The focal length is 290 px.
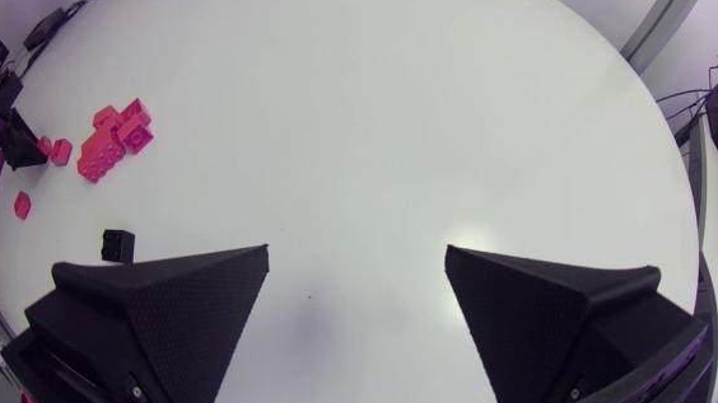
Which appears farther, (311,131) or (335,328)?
(311,131)

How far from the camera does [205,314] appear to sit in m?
0.068

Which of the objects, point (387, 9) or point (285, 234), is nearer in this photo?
point (285, 234)

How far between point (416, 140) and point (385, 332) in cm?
16.9

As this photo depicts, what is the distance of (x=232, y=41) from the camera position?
0.308 metres

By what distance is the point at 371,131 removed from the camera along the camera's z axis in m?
0.262

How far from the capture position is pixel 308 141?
0.257m

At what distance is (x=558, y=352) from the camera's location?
0.048 metres

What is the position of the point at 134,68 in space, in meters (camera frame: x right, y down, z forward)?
(-0.335, -0.189, 0.298)

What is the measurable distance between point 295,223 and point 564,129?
315mm

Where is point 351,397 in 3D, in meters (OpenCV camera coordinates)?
(-0.006, 0.151, 0.186)

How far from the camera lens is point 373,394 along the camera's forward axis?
0.187 metres

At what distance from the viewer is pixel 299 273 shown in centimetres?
21.8

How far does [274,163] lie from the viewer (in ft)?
0.817

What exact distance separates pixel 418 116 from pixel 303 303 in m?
0.198

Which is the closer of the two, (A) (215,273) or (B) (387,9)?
(A) (215,273)

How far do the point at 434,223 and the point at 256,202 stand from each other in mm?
150

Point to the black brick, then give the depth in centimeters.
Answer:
(119, 244), 19.7 centimeters
